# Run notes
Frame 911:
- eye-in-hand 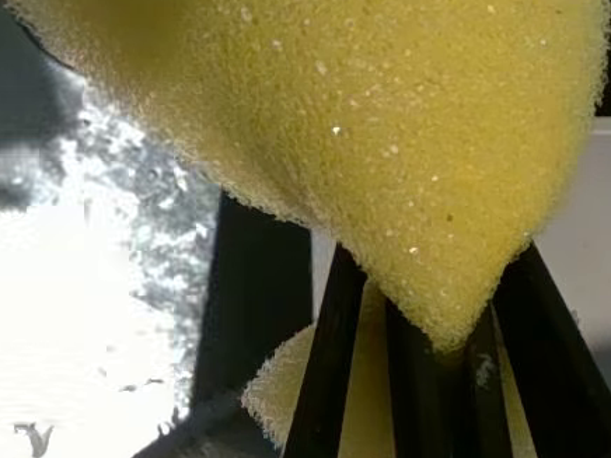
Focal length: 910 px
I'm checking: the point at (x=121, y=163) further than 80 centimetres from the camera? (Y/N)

N

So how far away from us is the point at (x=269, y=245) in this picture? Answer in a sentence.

The depth is 60.5 centimetres.

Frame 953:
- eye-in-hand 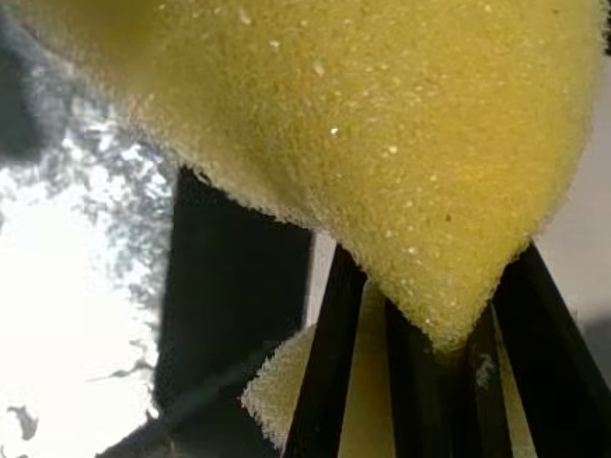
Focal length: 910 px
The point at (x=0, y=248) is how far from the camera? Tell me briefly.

Approximately 56.3 centimetres.

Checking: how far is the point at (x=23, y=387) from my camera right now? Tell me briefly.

Looks like 55.7 centimetres.

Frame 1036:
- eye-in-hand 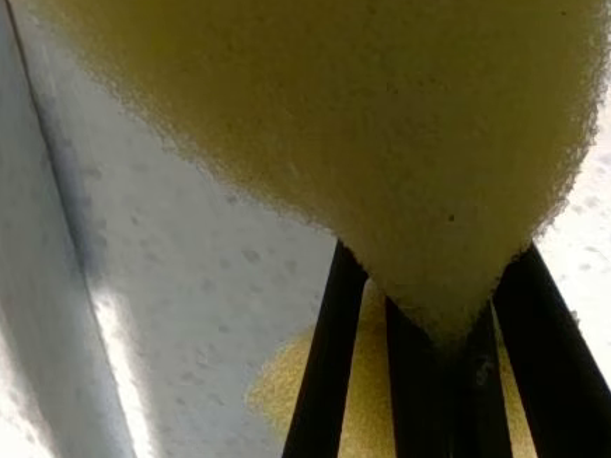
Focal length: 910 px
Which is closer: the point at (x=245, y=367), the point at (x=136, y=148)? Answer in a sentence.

That's the point at (x=136, y=148).

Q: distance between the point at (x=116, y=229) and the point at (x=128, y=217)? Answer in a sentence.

It comes to 0.5 centimetres.

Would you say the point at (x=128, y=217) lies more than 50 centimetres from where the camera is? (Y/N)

N

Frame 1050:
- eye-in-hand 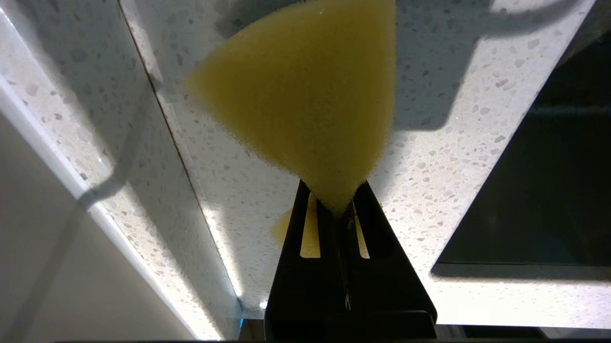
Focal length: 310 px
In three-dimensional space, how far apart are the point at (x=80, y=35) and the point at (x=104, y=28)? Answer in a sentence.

I get 1.1 centimetres.

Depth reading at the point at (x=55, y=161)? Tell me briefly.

Close to 9.8 centimetres.

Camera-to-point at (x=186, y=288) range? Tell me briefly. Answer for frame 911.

59.0 centimetres from the camera.

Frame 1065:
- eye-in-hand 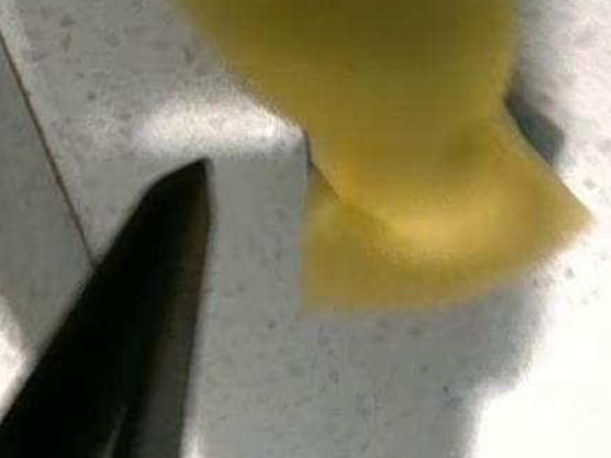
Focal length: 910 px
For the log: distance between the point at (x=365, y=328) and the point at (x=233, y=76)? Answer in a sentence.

It comes to 7.9 centimetres.

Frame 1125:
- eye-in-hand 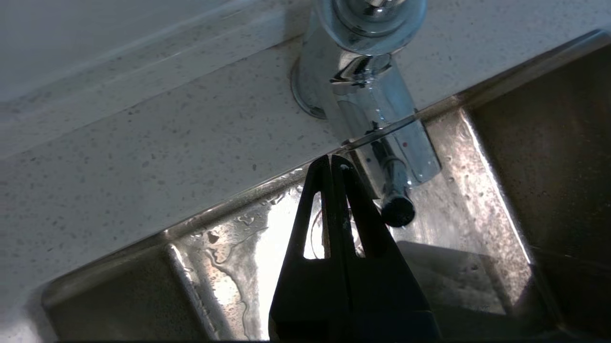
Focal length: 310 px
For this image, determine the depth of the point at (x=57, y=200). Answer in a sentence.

Its depth is about 24.9 centimetres.

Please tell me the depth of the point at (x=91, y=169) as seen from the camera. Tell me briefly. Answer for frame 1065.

Somewhere near 20.8 centimetres.

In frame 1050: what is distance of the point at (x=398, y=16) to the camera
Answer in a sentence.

I'd estimate 10.3 centimetres.

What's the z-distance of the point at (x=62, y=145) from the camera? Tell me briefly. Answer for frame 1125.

About 24.7 centimetres from the camera.

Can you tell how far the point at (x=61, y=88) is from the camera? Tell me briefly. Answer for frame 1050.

Approximately 8.2 centimetres.

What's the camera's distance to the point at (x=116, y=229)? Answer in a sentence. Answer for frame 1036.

That's 21.4 centimetres.

